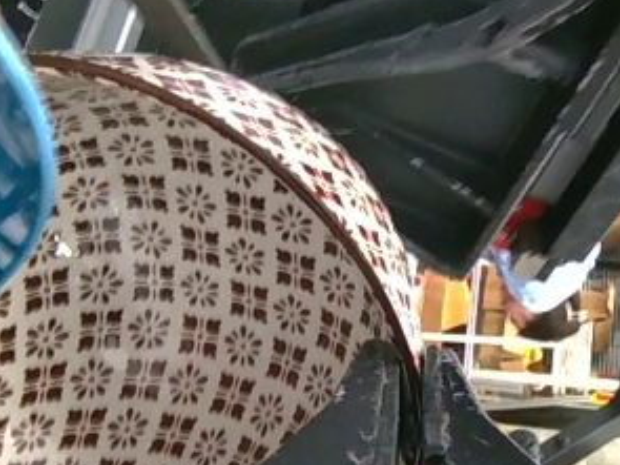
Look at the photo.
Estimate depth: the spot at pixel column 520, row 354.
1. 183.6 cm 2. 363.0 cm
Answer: 2. 363.0 cm
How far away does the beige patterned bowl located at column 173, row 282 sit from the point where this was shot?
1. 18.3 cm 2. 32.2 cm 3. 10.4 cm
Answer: 1. 18.3 cm
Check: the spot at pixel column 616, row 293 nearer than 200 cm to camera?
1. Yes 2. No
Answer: 2. No
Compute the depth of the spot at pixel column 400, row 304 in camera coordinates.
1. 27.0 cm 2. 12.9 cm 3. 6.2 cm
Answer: 2. 12.9 cm
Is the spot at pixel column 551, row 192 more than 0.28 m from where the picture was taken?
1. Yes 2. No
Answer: 2. No
